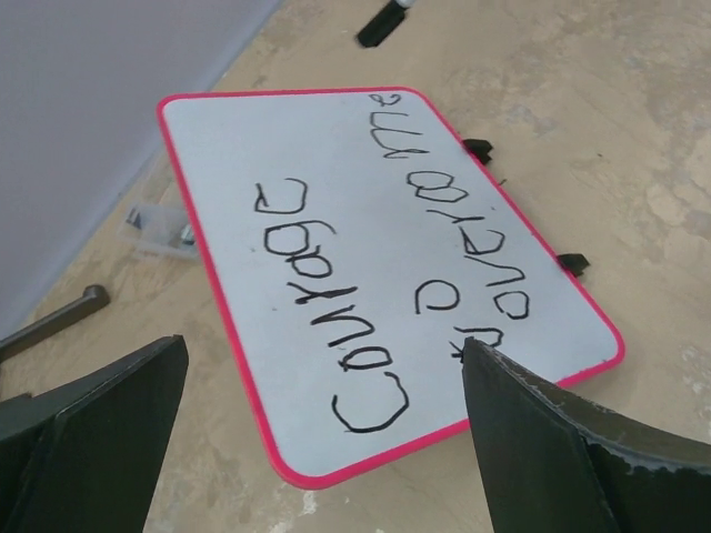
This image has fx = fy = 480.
board pixel - 368,245
